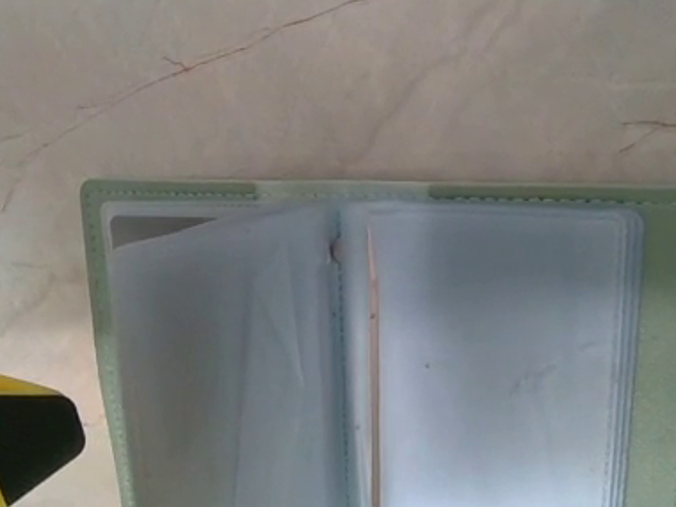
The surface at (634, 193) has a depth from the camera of 5.3 in.
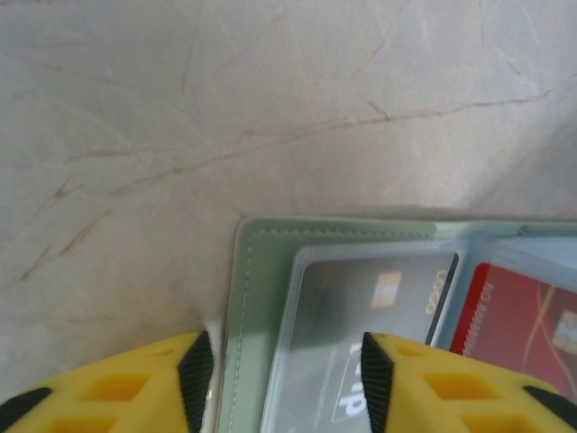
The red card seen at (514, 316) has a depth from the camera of 4.0 in.
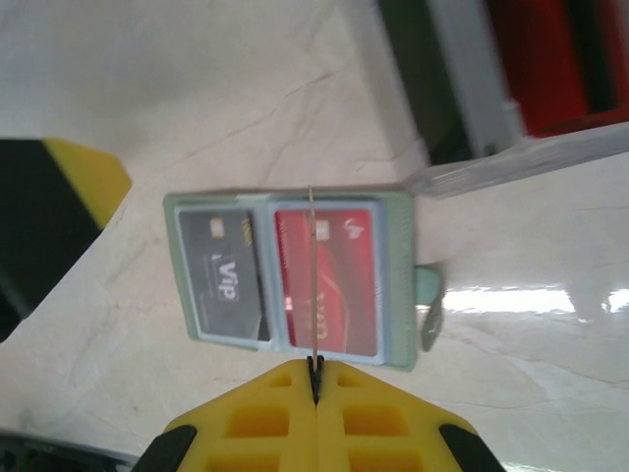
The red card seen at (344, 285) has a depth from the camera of 8.6 in.
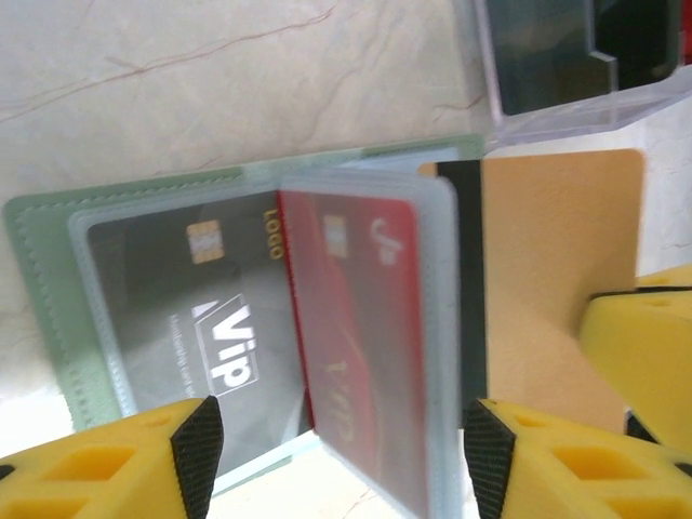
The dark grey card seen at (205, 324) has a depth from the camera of 4.9 in.
